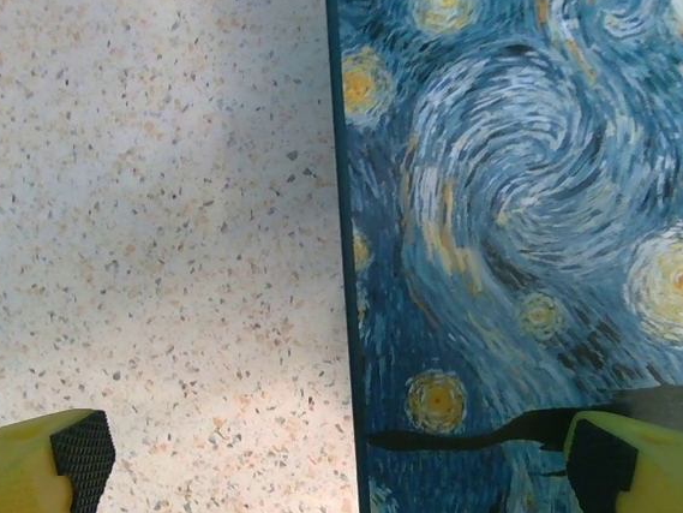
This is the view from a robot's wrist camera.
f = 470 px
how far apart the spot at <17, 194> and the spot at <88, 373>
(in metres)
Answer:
0.080 m.
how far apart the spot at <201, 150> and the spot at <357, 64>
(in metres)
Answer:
0.101 m.
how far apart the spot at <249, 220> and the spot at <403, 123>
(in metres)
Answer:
0.094 m.
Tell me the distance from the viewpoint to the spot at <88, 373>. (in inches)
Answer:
7.1 in.
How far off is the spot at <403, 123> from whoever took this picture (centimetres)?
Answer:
10.0 cm.
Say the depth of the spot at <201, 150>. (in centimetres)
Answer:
18.3 cm.
